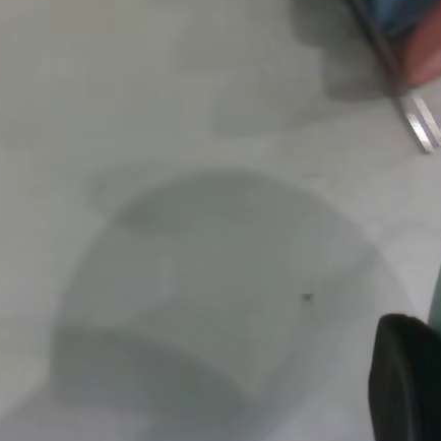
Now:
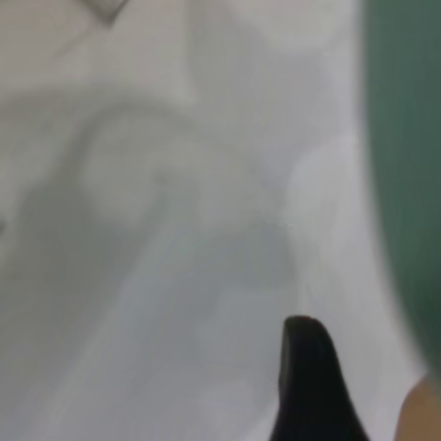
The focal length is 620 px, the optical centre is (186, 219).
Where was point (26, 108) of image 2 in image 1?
[347, 205]
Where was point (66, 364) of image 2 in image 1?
[334, 429]
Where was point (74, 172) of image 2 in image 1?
[370, 268]
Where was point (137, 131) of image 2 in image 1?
[424, 250]
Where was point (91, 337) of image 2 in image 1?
[356, 414]
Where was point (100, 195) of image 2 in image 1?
[385, 295]
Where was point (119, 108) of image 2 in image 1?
[414, 226]
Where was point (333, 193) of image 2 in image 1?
out of view
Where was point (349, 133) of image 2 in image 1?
out of view
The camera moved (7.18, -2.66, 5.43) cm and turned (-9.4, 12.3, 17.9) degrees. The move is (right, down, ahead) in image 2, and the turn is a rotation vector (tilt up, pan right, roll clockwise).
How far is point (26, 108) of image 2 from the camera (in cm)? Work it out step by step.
Same point in image 1: (347, 205)
Lens distortion: small
Without the rotation = (347, 205) rotated by (9.4, -12.3, -17.9) degrees = (187, 77)
Shift in x = 187 - 26 = 161 px
Pixels from centre = 187 - 186 = 1 px
Depth = (focal length · move right - pixels from centre · move ahead) / shift = (620 · 7.18 - 1 · 5.43) / 161 = (4451.6 - 5.43) / 161 = 4446.17 / 161 = 27.6 cm
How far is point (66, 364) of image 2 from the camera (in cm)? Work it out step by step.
Same point in image 1: (334, 429)
Lens distortion: small
Without the rotation = (334, 429) rotated by (9.4, -12.3, -17.9) degrees = (235, 285)
Shift in x = 235 - 66 = 169 px
Pixels from centre = 235 - 186 = 49 px
Depth = (focal length · move right - pixels from centre · move ahead) / shift = (620 · 7.18 - 49 · 5.43) / 169 = (4451.6 - 266.07) / 169 = 4185.53 / 169 = 24.8 cm
